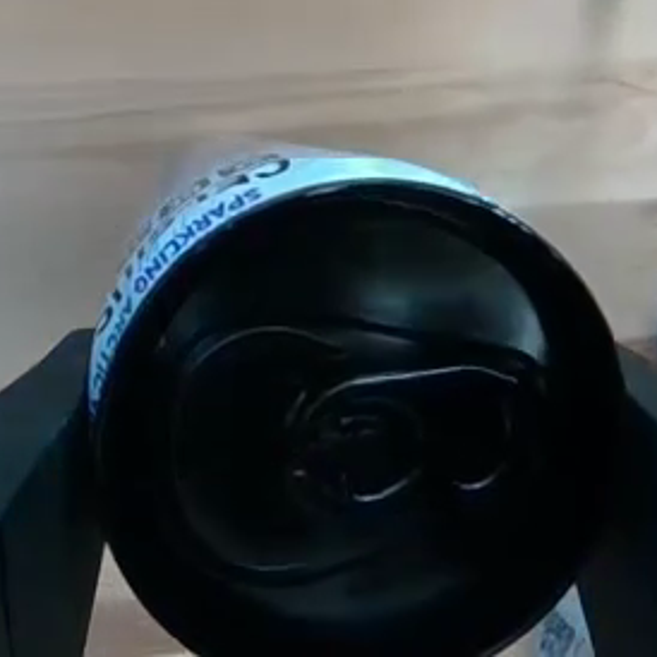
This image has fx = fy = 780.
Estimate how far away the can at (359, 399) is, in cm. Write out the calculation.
True size ≈ 5.3 cm
Edges: (87, 399), (622, 399)
Apparent size = 622 − 87 = 535 px
Depth = focal length × true size / apparent size = 780 × 5.3 / 535 = 7.7 cm
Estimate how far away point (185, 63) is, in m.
0.219
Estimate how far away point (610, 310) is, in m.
0.234
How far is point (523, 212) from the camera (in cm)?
23.0
